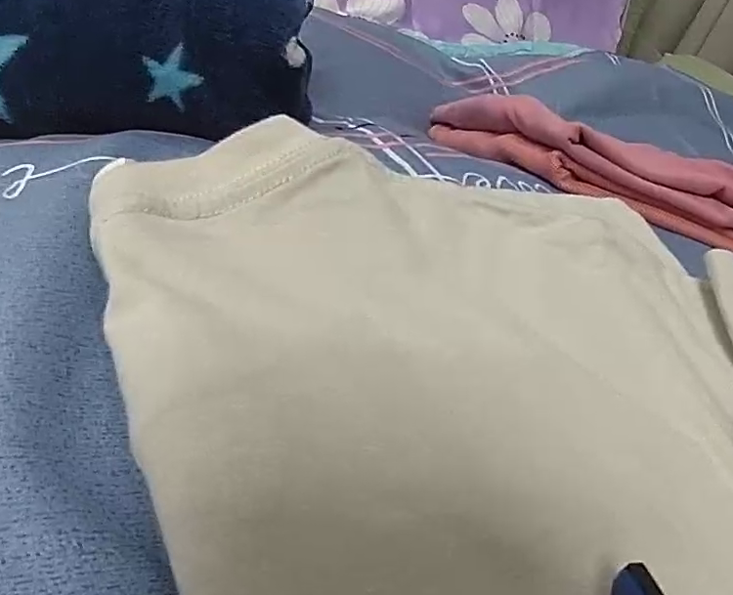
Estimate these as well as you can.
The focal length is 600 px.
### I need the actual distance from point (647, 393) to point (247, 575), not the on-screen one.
126 mm

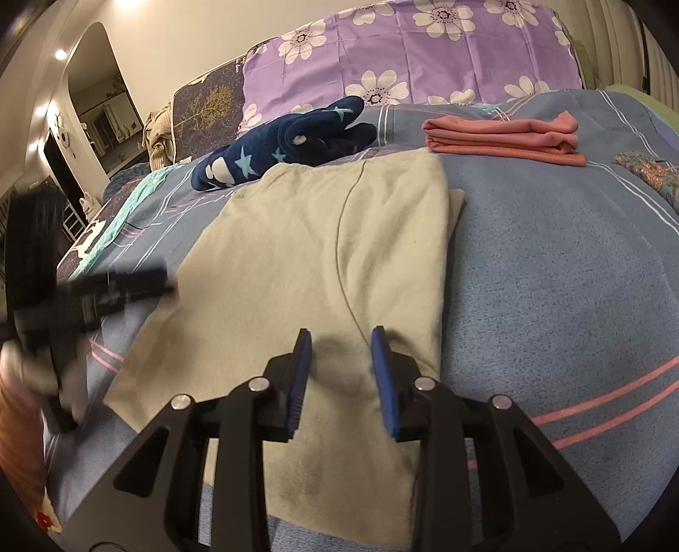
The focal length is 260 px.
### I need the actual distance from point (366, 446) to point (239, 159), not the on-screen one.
450 mm

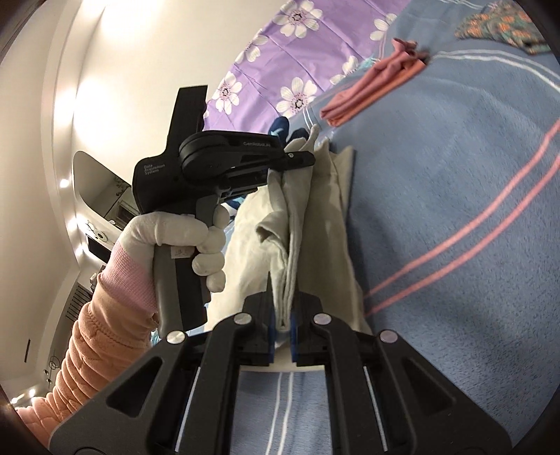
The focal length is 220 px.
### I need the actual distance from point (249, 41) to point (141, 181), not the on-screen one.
1272 mm

